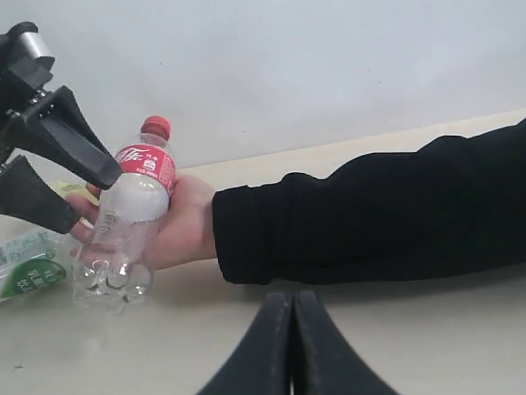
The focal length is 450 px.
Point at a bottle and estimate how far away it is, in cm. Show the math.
Pixel: (34, 261)
Endpoints: (19, 236), (37, 289)
Size in the image = sqrt((37 - 19)^2 + (289 - 236)^2) = 56 px
Actual size: about 5.7 cm
Depth = focal length * actual size / size in the image = 450 * 5.7 / 56 = 45.8 cm
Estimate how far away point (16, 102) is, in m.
0.325
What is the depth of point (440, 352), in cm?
31.9
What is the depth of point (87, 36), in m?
0.604
